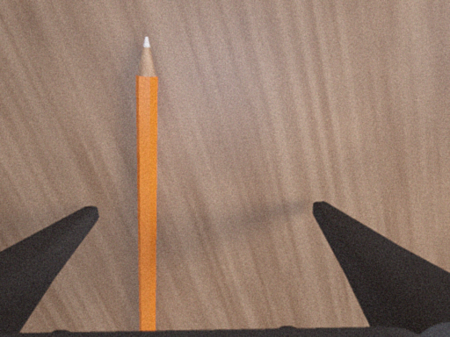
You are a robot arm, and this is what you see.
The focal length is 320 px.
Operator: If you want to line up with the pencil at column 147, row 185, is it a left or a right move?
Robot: Left.
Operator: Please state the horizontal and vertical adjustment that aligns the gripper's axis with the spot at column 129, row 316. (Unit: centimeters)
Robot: Left: 3.5 cm / down: 5.6 cm.
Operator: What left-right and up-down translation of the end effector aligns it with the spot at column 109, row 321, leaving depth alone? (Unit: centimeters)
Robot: Left: 4.5 cm / down: 5.9 cm.
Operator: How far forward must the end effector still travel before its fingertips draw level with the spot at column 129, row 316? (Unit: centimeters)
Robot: 0.6 cm.
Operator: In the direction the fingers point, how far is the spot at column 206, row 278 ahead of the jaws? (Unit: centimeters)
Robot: 0.5 cm.
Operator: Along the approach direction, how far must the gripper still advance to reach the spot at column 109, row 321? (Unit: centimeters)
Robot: 0.6 cm.
